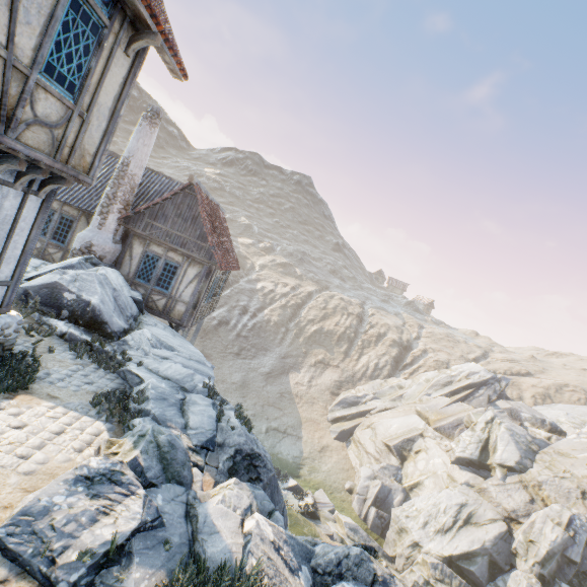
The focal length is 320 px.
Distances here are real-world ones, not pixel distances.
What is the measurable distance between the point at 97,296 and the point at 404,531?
21.4 metres

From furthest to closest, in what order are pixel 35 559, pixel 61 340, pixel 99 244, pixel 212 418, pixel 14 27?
pixel 99 244
pixel 61 340
pixel 212 418
pixel 14 27
pixel 35 559

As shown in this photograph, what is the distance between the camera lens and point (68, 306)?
9.34 metres

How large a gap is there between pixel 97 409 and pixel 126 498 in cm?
292

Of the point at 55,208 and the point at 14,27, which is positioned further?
the point at 55,208

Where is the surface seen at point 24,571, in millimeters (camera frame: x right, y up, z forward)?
(-2801, -2894, 3382)

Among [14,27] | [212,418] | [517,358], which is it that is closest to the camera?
[14,27]

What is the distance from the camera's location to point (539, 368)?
50688 millimetres

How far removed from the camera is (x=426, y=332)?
5735 cm

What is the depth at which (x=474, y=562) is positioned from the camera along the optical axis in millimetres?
17276

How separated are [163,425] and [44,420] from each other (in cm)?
195

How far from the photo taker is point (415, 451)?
2631 cm

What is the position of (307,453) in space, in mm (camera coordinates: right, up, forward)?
(1160, -13203, 26960)

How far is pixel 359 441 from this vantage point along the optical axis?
29.2 m

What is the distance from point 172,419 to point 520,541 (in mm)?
21275

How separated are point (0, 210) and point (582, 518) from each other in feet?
87.9

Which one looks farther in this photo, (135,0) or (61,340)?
(61,340)

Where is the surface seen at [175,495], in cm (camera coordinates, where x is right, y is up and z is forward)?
(-174, -298, 481)

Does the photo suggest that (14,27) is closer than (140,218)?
Yes

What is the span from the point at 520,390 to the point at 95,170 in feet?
159

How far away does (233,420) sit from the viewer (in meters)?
7.75

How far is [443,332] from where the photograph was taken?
196 ft

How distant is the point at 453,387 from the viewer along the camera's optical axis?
31.8 meters
